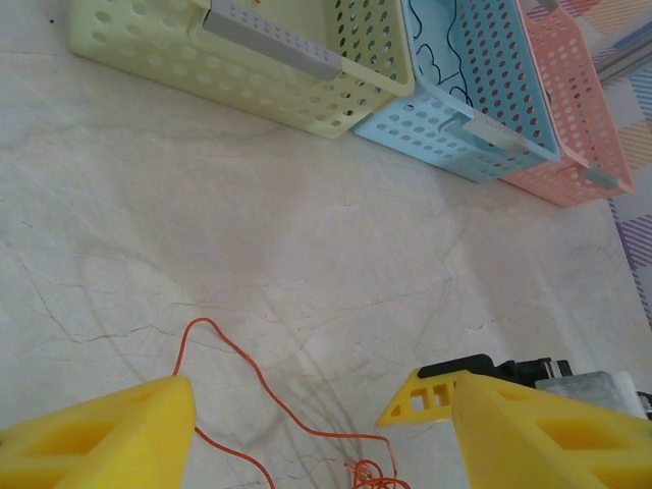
If every pixel's x were replaced by width minus x, which side would the blue basket at (x=474, y=119) land on, left or right? -> left
For the shortest reach from an image edge to the blue basket at (x=474, y=119), should the arm enter from the left or right edge? -> right
